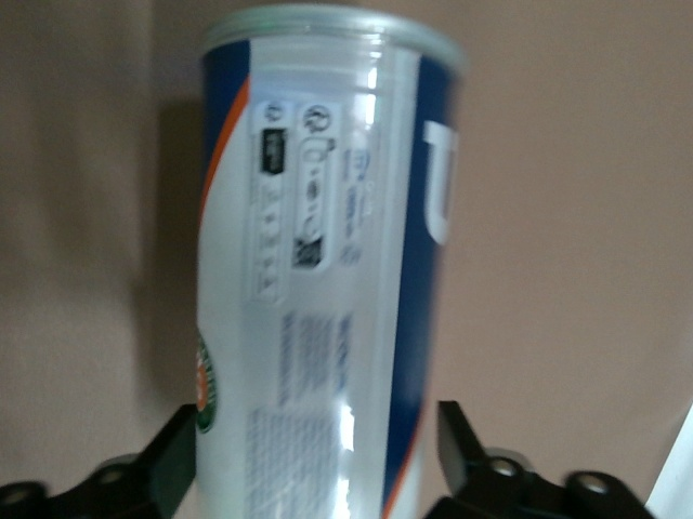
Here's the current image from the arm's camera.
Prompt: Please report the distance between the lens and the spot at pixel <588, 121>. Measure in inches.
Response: ~10 in

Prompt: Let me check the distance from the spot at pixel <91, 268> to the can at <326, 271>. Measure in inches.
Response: ~4 in

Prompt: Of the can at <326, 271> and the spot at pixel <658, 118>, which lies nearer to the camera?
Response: the can at <326, 271>

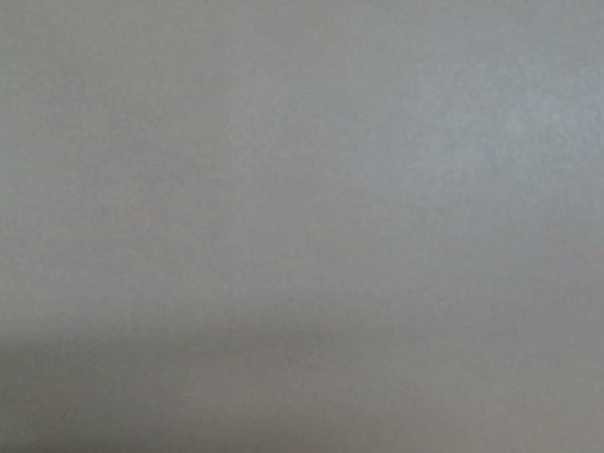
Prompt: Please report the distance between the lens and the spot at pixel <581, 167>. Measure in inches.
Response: ~23 in

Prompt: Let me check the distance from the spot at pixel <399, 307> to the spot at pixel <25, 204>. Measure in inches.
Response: ~11 in

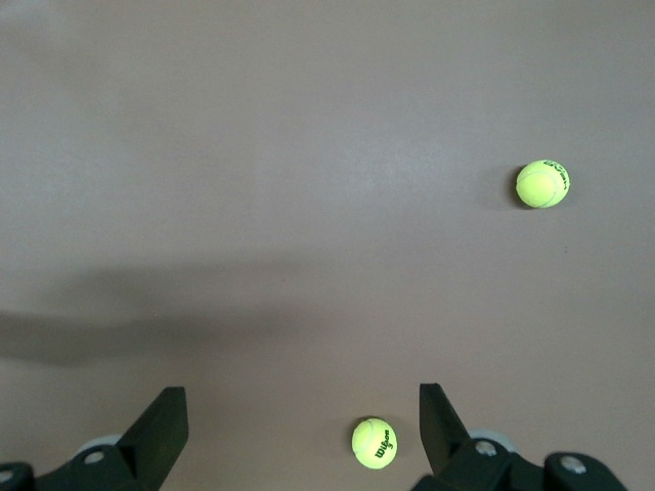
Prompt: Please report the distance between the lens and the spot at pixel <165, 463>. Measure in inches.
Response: ~5 in

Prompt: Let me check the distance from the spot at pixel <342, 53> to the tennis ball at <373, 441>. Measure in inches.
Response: ~22 in

